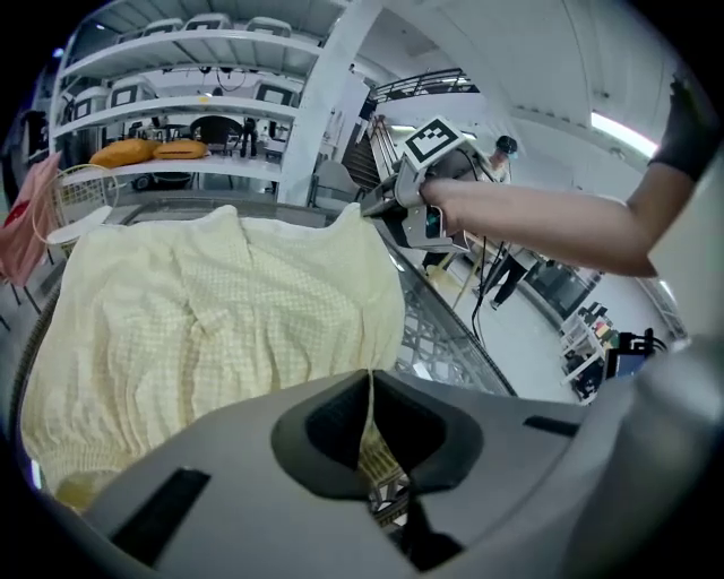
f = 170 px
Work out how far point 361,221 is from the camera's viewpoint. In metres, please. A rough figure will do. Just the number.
0.27
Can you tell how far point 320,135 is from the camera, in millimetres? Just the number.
1147
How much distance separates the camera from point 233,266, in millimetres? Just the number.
175
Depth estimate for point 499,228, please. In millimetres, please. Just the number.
153
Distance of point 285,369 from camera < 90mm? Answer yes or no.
no
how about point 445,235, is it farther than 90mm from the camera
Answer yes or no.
yes
